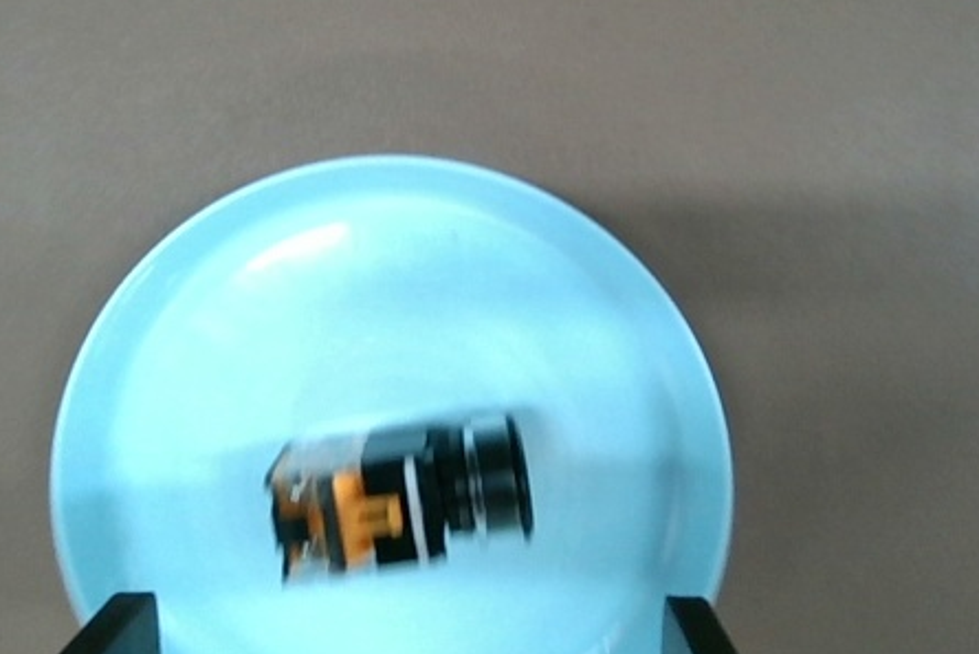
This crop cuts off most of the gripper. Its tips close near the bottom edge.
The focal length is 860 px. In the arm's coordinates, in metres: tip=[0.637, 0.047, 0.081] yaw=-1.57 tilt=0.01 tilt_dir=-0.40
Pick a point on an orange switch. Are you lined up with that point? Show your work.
Orange switch: pixel (403, 496)
Where the gripper would land: (424, 544)
Error right in the picture ~ -0.005 m
Error up in the picture ~ 0.013 m
Picture right, in the arm's axes = (cos(yaw), sin(yaw)) = (cos(-1.57), sin(-1.57)) = (0.001, -1.000)
Picture up, in the arm's axes = (-sin(yaw), cos(yaw)) = (1.000, 0.001)
Move = error right * picture right + error up * picture up = -0.005 * (0.001, -1.000) + 0.013 * (1.000, 0.001) = (0.013, 0.005) m
Goal = tip + move = (0.637, 0.047) + (0.013, 0.005) = (0.650, 0.052) m
Length of the move = sqrt(0.013**2 + 0.005**2) = 0.014 m
Lined up (within 0.02 m)? 0.014 < 0.02, so yes
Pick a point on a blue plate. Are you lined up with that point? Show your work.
Blue plate: pixel (394, 278)
Where the gripper would land: (424, 544)
Error right in the picture ~ -0.007 m
Error up in the picture ~ 0.068 m
Picture right, in the arm's axes = (cos(yaw), sin(yaw)) = (cos(-1.57), sin(-1.57)) = (0.001, -1.000)
Picture up, in the arm's axes = (-sin(yaw), cos(yaw)) = (1.000, 0.001)
Move = error right * picture right + error up * picture up = -0.007 * (0.001, -1.000) + 0.068 * (1.000, 0.001) = (0.068, 0.007) m
Goal = tip + move = (0.637, 0.047) + (0.068, 0.007) = (0.705, 0.054) m
Length of the move = sqrt(0.068**2 + 0.007**2) = 0.068 m
Lined up (within 0.02 m)? 0.068 >= 0.02, so no
